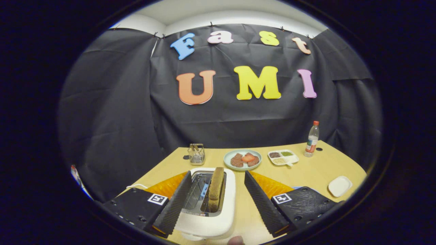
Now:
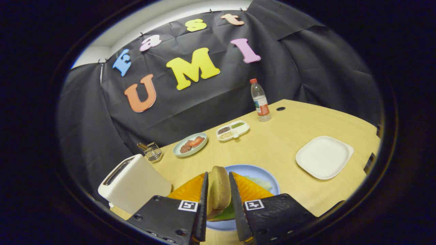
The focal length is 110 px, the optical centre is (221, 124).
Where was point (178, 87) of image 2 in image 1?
[238, 97]
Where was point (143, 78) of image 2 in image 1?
[203, 71]
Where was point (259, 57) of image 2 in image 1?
[315, 95]
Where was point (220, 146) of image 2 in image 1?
[274, 169]
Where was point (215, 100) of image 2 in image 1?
[268, 122]
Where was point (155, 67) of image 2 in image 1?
[220, 66]
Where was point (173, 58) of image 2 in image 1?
[242, 65]
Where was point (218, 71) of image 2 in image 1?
[279, 96]
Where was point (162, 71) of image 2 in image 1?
[227, 74]
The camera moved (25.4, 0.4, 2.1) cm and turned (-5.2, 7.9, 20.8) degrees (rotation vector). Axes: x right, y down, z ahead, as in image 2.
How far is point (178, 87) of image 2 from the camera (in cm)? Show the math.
Match in image 1: (238, 97)
Lens distortion: too large to triangulate
Depth: about 74.6 cm
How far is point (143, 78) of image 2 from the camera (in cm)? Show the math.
Match in image 1: (203, 71)
Lens distortion: too large to triangulate
Depth: about 66.6 cm
